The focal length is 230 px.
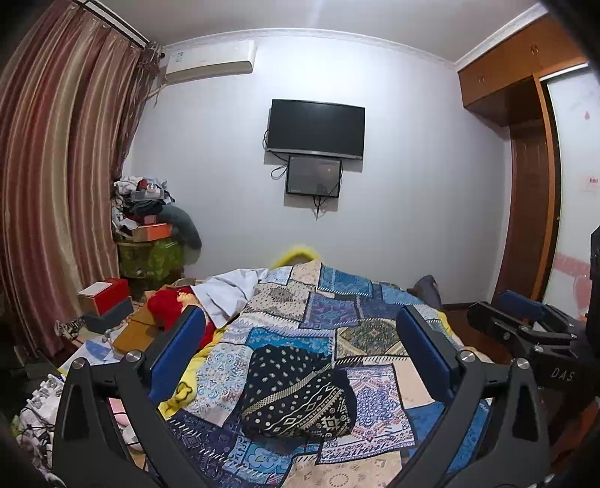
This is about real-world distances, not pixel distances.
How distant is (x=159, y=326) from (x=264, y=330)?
385 mm

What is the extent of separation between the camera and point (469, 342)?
1.385m

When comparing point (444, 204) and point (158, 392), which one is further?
point (444, 204)

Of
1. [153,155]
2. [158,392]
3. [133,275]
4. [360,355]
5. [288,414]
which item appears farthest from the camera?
[153,155]

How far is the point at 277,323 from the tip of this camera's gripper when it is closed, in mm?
685

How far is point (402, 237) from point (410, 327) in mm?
1938

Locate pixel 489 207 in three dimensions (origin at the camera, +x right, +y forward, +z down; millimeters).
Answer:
(1976, 1778, -355)

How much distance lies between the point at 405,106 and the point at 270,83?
3.956ft

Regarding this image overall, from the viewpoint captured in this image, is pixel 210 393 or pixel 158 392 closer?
pixel 158 392

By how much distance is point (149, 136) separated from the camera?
5.559 feet

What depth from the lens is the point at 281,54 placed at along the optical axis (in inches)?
61.45

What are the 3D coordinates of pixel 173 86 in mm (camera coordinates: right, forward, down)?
(-1236, 1616, -1512)

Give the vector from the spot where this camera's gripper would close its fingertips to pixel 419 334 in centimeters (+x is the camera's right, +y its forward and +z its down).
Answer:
(5.4, -4.3, 0.7)

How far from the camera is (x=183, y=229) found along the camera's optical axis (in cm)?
165.8

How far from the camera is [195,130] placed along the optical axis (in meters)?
1.699

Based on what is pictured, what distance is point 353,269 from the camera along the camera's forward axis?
6.243ft

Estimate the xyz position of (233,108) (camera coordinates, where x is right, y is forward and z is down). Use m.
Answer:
(-0.566, 1.668, -1.129)

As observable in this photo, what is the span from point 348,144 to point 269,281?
48.99 inches

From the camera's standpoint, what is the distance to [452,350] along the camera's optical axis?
7.2 centimetres

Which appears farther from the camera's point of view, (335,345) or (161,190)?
(161,190)

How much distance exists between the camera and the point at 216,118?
5.518 ft

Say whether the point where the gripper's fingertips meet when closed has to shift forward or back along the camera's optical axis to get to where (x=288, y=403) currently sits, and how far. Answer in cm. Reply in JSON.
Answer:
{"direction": "forward", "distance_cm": 23.2}

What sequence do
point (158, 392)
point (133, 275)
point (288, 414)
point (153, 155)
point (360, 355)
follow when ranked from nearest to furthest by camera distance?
point (158, 392) → point (288, 414) → point (360, 355) → point (133, 275) → point (153, 155)

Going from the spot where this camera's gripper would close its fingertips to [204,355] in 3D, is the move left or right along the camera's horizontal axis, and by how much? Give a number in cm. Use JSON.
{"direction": "left", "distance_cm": 25.3}

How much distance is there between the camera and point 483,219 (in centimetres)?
180.1

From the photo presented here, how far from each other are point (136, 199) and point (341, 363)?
1.753 m

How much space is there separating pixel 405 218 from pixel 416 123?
0.876m
